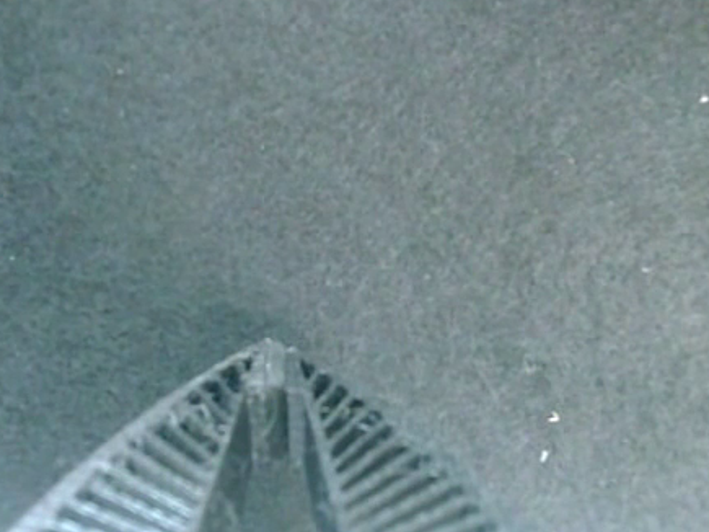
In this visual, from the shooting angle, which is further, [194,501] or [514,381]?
[514,381]

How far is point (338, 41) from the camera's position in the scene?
165 millimetres

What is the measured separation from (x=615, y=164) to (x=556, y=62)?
1.02 inches

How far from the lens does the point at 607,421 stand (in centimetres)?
16.3

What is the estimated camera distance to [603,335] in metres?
0.16

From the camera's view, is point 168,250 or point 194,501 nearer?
point 194,501

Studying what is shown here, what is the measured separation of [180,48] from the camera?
0.17m

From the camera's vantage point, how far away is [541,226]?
164 millimetres

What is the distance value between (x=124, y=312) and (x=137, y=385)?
0.02m

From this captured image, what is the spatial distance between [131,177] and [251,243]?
0.102 feet

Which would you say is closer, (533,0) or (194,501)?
(194,501)

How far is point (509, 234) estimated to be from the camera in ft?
0.54

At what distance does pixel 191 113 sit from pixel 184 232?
0.088ft

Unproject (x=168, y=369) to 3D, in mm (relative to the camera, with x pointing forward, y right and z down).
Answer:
(161, -41, 23)

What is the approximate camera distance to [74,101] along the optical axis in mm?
166

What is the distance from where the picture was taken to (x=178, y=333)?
0.16 m

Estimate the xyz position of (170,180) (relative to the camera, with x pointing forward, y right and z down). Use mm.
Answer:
(164, -41, -19)

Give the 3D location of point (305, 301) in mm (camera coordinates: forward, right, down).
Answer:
(162, -11, 8)

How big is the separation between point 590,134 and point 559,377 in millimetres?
54

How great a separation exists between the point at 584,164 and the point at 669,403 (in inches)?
2.21

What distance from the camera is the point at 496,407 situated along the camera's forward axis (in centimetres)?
16.3
